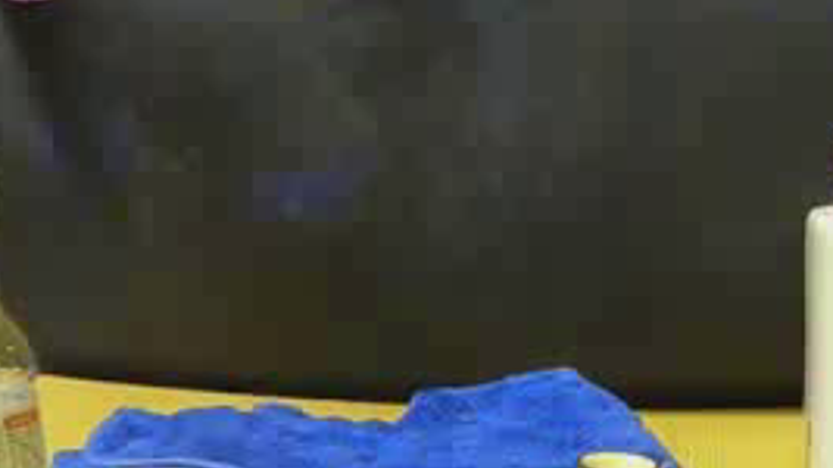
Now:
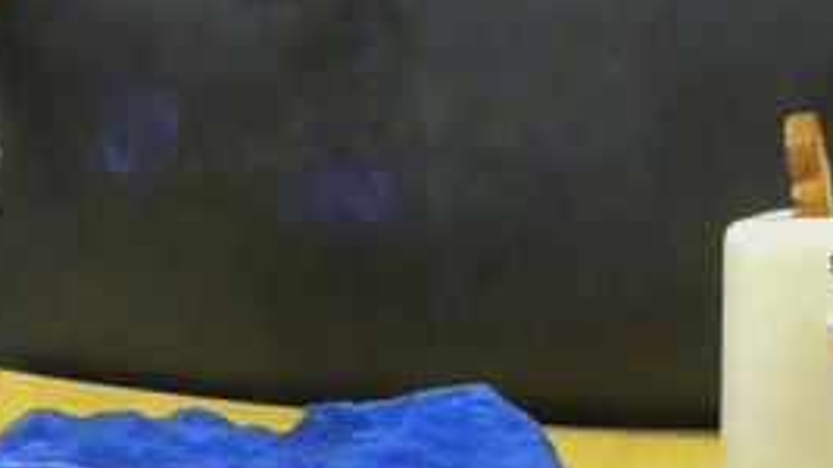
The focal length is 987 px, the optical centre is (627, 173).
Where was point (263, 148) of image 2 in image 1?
[327, 152]
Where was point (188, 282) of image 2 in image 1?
[244, 282]
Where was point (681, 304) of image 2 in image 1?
[721, 295]
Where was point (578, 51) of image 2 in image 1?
[635, 64]
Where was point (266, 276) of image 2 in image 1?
[325, 274]
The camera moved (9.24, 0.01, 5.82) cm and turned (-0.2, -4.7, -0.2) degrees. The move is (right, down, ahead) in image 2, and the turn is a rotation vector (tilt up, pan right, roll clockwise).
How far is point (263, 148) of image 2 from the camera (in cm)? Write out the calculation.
Match in image 1: (327, 152)
Lens distortion: too large to triangulate
Depth ≈ 65.8 cm
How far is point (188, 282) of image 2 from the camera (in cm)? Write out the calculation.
Match in image 1: (244, 282)
Lens distortion: too large to triangulate
Depth ≈ 68.9 cm
